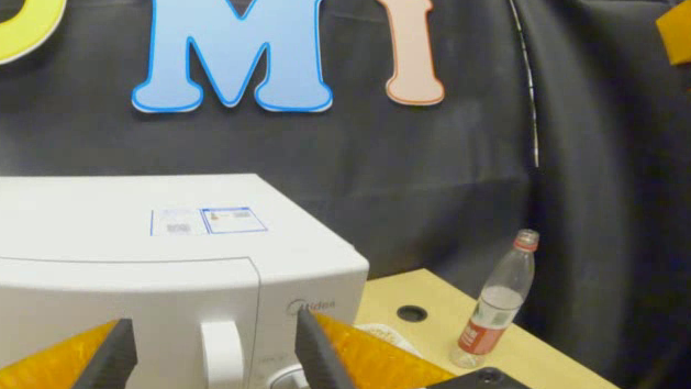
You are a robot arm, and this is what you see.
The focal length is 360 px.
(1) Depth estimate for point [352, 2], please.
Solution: Roughly 0.627 meters.
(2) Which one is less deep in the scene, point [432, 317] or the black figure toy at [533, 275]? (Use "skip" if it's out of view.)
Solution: skip
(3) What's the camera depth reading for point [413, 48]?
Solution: Roughly 0.718 meters.
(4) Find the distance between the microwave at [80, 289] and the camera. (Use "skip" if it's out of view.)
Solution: Roughly 0.144 meters.
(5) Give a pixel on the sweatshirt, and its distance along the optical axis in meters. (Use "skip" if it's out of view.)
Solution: skip
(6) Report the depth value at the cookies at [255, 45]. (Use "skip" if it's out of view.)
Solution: skip
